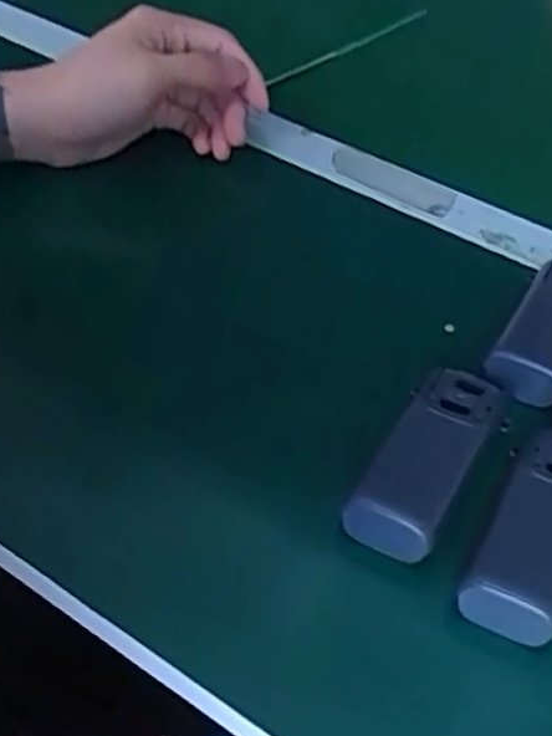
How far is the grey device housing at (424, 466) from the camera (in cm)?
36.5
